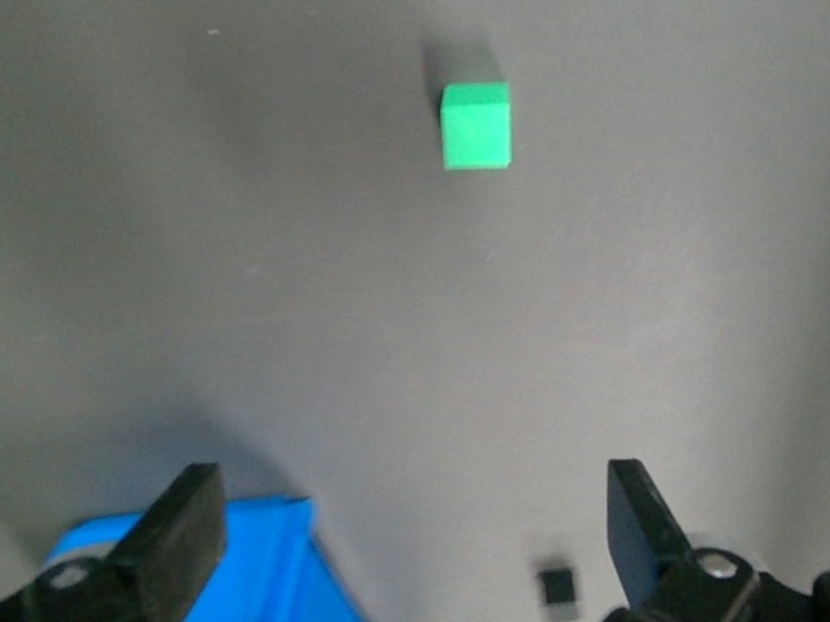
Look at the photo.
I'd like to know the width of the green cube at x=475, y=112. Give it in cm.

approx. 3.7 cm

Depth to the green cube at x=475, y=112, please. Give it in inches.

approx. 13.8 in

